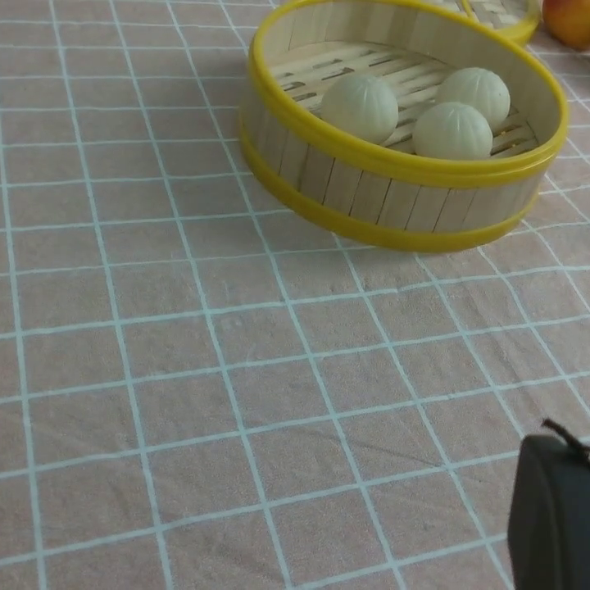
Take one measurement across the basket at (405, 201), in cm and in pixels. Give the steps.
Physical span ≈ 20.8 cm
Edges: (243, 98), (560, 148)
Span in the image = sqrt((560 - 243)^2 + (148 - 98)^2) = 321 px
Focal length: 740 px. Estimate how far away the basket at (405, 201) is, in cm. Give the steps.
Distance = focal length * physical span / span in the image = 740 * 20.8 / 321 = 48.0 cm
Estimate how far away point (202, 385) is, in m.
0.374
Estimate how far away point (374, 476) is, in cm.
35.8
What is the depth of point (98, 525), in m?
0.314
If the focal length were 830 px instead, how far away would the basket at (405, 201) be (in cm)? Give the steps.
Distance = focal length * physical span / span in the image = 830 * 20.8 / 321 = 53.8 cm
